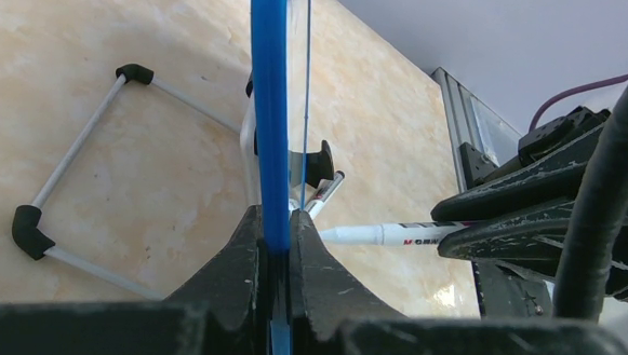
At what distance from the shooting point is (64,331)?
0.114ft

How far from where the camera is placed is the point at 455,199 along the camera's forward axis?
0.208m

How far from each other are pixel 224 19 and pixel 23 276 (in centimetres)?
31.2

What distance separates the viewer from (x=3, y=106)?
23.1 centimetres

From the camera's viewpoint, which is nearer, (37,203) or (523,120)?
(37,203)

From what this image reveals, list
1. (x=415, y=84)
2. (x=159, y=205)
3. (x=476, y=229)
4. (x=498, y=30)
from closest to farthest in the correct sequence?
(x=476, y=229), (x=159, y=205), (x=415, y=84), (x=498, y=30)

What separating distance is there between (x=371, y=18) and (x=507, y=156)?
11.98 inches

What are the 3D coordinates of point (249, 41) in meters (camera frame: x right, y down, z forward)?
(-0.063, -0.131, 0.441)

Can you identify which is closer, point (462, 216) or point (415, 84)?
point (462, 216)

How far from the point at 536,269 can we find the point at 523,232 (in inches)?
1.23

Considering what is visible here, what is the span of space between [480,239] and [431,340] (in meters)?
0.175

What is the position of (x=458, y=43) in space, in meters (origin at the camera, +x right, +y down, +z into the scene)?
(0.233, -0.218, 0.768)

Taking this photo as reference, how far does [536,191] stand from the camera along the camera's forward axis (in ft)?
0.642

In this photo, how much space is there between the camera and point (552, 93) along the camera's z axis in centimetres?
80.8

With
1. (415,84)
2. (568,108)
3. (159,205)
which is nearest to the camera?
(159,205)

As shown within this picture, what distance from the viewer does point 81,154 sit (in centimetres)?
24.7

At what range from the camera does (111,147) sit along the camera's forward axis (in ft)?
0.864

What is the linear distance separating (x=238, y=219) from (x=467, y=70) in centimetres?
62.0

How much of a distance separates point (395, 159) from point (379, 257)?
14.8 cm

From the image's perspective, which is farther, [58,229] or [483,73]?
[483,73]

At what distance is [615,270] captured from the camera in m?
0.207

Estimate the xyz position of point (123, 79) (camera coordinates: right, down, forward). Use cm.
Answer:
(-12.6, -6.5, 29.8)

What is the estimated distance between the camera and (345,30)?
0.632 metres
